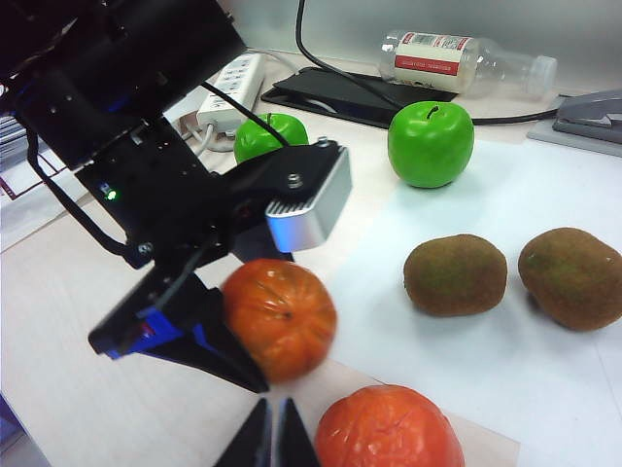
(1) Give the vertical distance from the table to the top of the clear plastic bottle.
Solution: It reaches 6.3 cm.
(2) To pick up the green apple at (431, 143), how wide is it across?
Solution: 7.6 cm
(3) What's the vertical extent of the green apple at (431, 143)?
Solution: Its top is 7.1 cm up.
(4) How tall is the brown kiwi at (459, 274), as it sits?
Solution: It's 5.1 cm tall.
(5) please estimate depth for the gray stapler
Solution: 42.7 cm from the camera.
